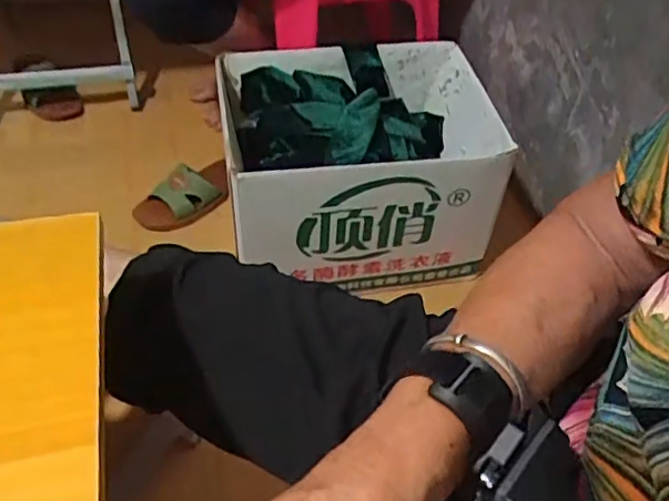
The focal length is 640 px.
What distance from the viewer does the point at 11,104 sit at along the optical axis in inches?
46.31

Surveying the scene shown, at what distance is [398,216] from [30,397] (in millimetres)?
587

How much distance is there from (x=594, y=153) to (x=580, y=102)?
0.251ft

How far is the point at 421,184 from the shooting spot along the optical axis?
820 millimetres

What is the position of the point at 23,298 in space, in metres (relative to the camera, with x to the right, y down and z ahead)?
(-0.175, 0.027, 0.372)

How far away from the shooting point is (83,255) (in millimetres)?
393

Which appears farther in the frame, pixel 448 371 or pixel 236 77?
pixel 236 77

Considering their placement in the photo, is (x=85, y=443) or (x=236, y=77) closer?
(x=85, y=443)

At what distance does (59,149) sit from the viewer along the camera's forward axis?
45.41 inches

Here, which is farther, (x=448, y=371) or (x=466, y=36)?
(x=466, y=36)

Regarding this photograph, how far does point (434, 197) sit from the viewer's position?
84.1 cm

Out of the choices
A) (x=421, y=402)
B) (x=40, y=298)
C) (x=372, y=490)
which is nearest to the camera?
(x=372, y=490)

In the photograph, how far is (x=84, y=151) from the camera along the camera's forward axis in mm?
1175

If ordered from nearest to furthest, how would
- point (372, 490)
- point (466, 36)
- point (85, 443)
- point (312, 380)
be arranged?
point (372, 490) < point (85, 443) < point (312, 380) < point (466, 36)

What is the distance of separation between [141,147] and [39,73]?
0.216 meters

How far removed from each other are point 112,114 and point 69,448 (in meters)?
0.961

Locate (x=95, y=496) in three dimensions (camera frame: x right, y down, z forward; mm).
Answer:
(-111, 114, 304)

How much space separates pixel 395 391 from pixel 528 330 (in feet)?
0.263

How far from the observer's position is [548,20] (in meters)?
0.937

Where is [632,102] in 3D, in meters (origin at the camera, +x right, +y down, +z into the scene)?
(0.387, -0.192, 0.802)

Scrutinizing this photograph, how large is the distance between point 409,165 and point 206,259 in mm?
364

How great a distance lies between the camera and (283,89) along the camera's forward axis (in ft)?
3.023

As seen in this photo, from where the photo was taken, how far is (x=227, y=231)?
1088mm
